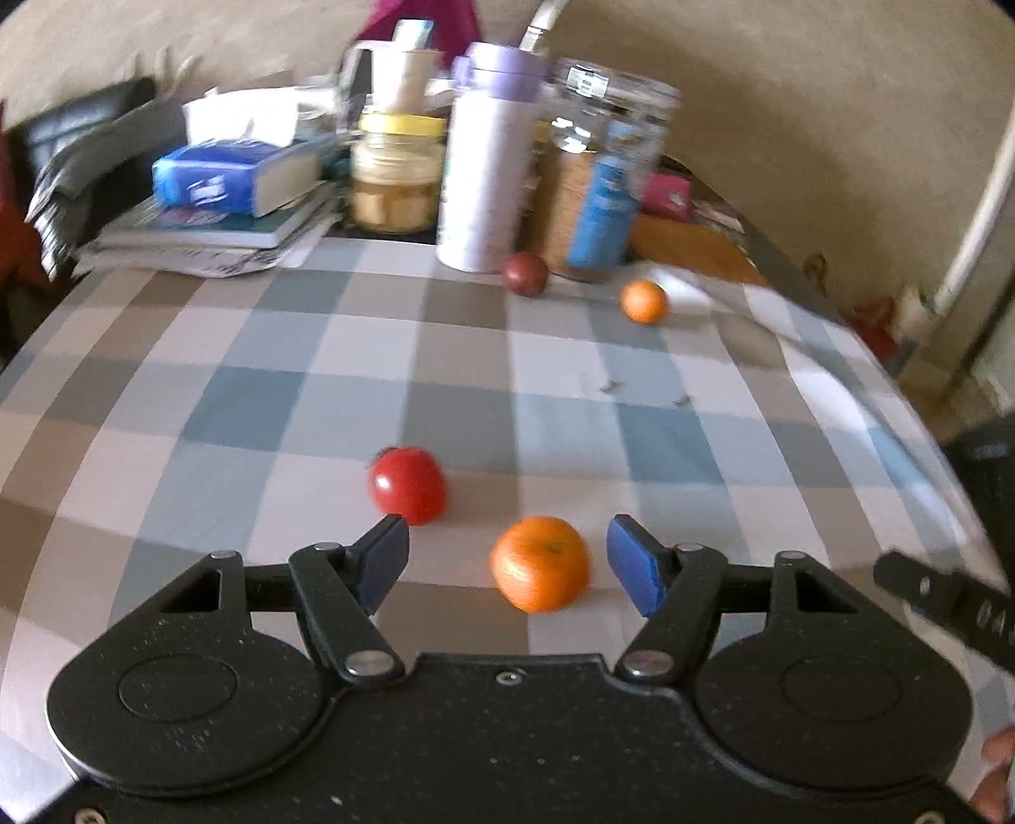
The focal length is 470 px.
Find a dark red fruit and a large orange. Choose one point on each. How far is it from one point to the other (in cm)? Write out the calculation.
Dark red fruit: pixel (525, 273), depth ≈ 36.1 cm
Large orange: pixel (541, 563), depth ≈ 18.2 cm
Difference across the image ≈ 16.9 cm
Depth difference = 36.1 - 18.2 = 17.9 cm
Total distance = √(difference across the image² + depth difference²) = √(16.9² + 17.9²) = 24.6 cm
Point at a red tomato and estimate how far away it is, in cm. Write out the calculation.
Position in the image: (408, 485)
Edge pixels: (367, 486), (447, 486)
Size in pixels = 447 - 367 = 80 px
Real size ≈ 3.6 cm
Distance = focal length × real size / size in pixels = 470 × 3.6 / 80 = 21.1 cm
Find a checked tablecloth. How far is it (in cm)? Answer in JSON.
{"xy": [267, 406], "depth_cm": 25.0}
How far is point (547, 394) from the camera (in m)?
0.300
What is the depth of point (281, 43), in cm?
100.8
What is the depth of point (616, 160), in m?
0.330
